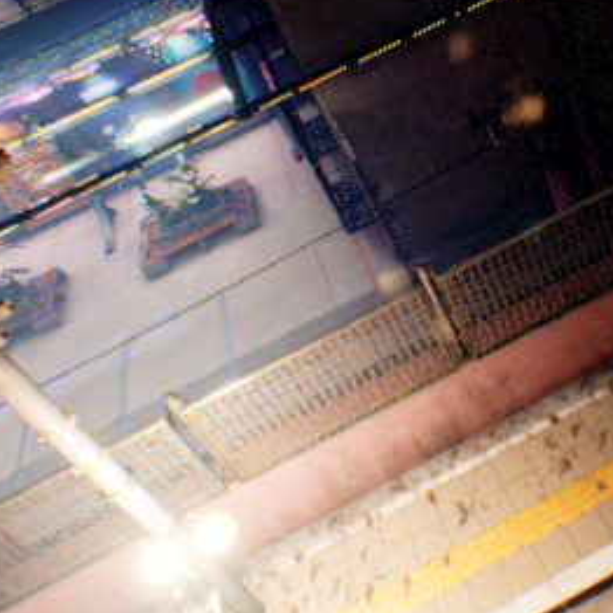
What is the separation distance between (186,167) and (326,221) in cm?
499

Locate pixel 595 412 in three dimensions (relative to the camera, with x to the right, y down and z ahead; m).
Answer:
(3.02, 1.12, 7.61)

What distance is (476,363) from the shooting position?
750 cm

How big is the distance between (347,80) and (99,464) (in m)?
12.8

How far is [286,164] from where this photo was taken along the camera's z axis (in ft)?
88.9

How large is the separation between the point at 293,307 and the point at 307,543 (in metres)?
13.2

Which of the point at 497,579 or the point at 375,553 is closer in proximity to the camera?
the point at 497,579

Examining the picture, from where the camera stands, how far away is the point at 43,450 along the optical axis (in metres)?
21.7

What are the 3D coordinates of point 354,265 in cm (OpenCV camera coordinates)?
(141, -119, 2126)

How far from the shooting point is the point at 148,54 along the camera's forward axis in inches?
1098

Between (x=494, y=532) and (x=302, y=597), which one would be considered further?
(x=302, y=597)

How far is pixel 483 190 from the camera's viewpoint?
64.4 ft

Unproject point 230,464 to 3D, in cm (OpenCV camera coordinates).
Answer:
(-65, 144, 755)

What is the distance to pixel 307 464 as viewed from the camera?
25.7ft

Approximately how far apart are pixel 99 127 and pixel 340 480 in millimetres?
24037

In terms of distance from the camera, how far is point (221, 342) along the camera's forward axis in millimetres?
21517

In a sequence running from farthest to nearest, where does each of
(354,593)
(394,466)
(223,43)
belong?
(223,43)
(394,466)
(354,593)

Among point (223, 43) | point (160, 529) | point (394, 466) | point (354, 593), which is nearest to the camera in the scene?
point (160, 529)

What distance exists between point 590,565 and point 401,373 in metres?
2.54

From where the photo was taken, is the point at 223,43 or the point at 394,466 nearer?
the point at 394,466

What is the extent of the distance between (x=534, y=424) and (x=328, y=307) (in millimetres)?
12806

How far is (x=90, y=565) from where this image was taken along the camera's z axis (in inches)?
312

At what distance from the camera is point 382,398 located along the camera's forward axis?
774 centimetres
